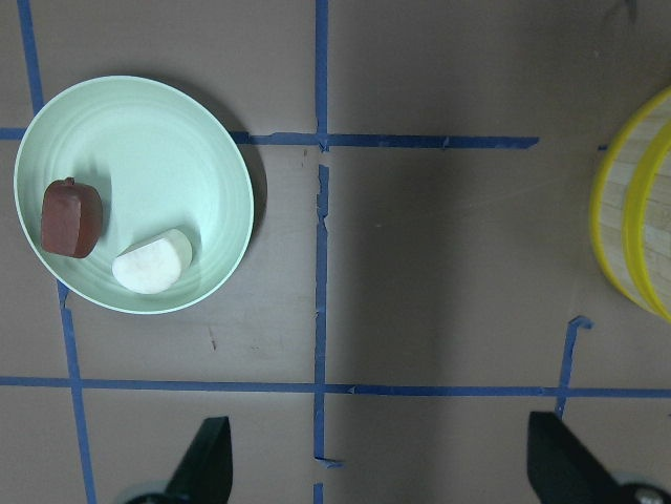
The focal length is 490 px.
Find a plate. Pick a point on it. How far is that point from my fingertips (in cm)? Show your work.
Where the fingertips would meet: pixel (376, 428), depth ≈ 16.0 cm
Plate: pixel (158, 126), depth ≈ 40.8 cm
Forward = object depth − fingertip depth = 40.8 − 16.0 = 24.8 cm
Right of the fingertips ≈ -16.3 cm
Down from the fingertips ≈ -16.4 cm
Straight-line distance = √(forward² + right² + down²) = √(24.8² + (-16.3)² + (-16.4)²) = 33.9 cm
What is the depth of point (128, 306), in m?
0.430
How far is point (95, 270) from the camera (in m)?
0.439
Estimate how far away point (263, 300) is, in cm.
45.7
